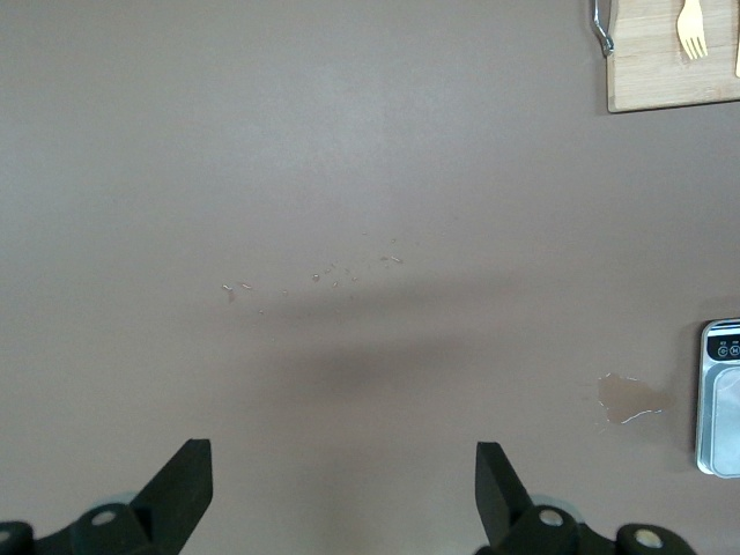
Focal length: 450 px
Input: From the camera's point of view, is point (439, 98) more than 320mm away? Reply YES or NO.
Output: YES.
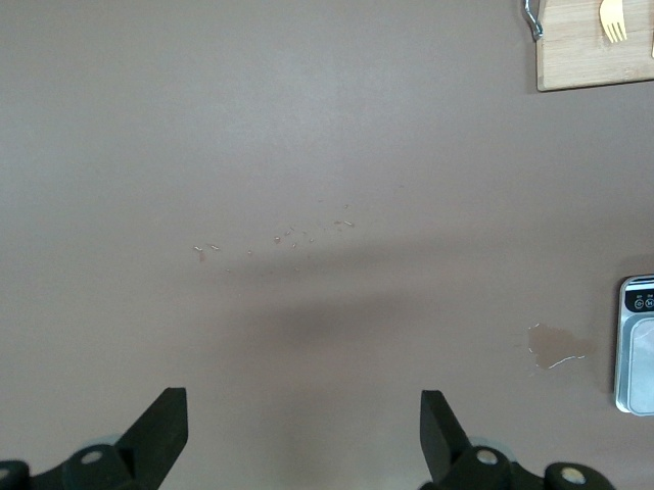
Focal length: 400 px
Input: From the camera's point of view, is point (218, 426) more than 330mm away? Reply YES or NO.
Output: YES.
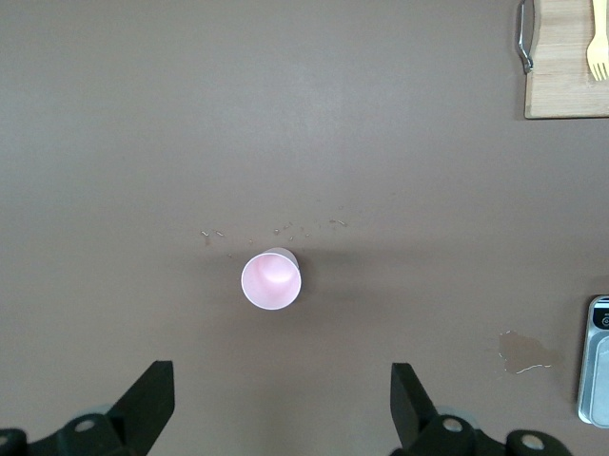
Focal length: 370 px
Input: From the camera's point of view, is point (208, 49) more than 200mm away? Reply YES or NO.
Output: YES.
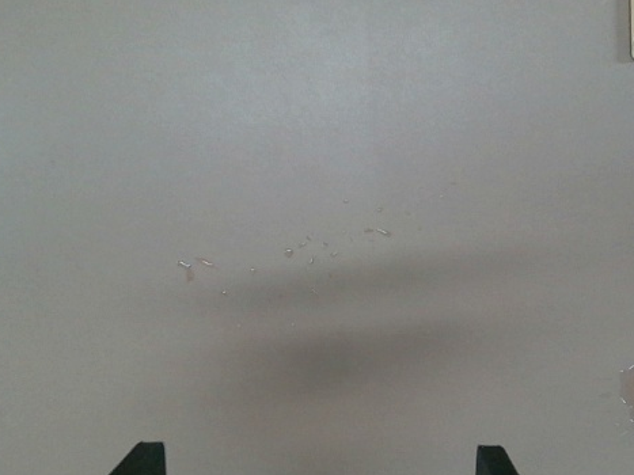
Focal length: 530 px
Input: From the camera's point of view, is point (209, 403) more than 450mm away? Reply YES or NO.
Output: YES.
